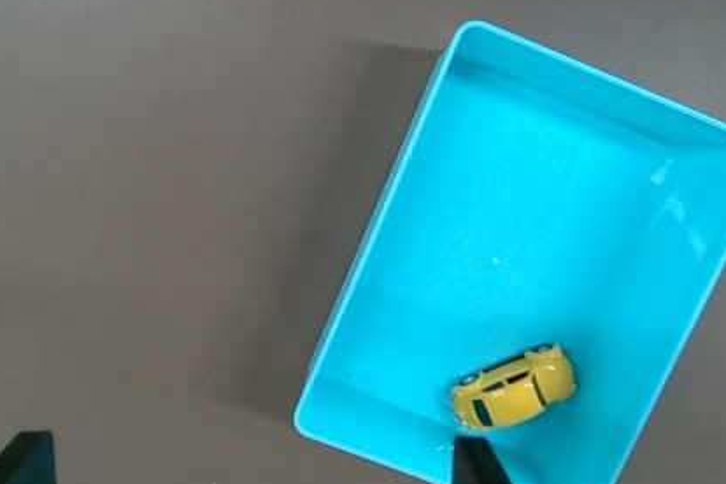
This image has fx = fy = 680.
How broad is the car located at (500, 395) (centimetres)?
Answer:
5 centimetres.
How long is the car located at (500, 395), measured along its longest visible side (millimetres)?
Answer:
106 millimetres.
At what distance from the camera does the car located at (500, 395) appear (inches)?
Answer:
22 inches.
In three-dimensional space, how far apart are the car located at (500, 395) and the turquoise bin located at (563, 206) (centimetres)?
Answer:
17 centimetres.
